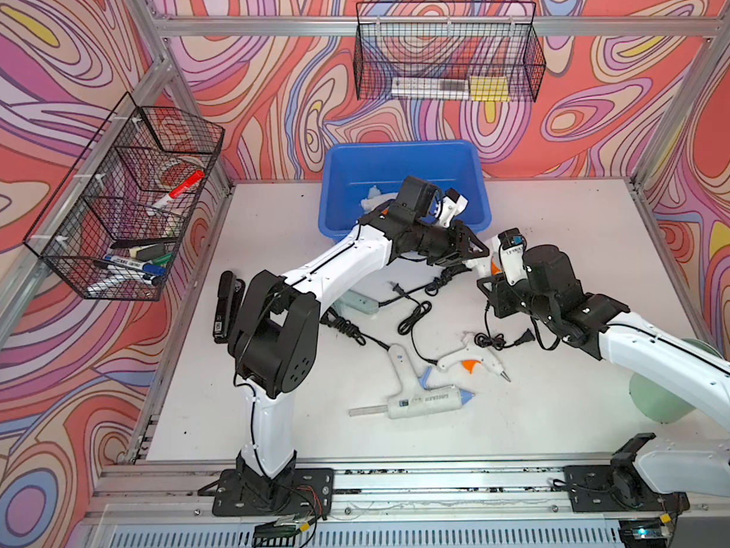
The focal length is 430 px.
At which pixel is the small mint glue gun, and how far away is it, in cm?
(374, 194), 116.3 cm
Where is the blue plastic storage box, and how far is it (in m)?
(356, 168), 1.165 m
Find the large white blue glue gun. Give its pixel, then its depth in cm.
(416, 399), 81.0 cm
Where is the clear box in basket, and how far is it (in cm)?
(402, 87), 83.8 cm
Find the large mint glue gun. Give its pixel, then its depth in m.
(359, 301), 0.960 m
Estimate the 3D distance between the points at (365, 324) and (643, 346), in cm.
57.2
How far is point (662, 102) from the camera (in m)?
1.083
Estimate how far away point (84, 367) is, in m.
0.740
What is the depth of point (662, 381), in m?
0.518
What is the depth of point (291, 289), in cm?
52.3
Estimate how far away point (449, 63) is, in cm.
100.5
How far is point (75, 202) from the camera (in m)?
0.670
